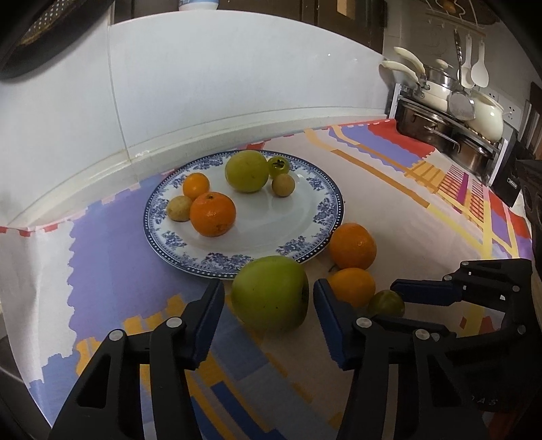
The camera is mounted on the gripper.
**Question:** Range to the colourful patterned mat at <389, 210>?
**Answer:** 22.8 centimeters.

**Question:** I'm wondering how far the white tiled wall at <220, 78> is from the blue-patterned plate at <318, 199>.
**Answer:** 22.5 centimeters.

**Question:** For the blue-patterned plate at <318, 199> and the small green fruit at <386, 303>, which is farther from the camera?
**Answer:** The blue-patterned plate.

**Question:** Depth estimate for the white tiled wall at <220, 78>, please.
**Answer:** 23.7 centimeters.

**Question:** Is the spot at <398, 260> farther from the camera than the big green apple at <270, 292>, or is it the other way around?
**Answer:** The spot at <398, 260>.

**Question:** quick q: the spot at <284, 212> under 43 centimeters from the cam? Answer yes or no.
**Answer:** Yes.

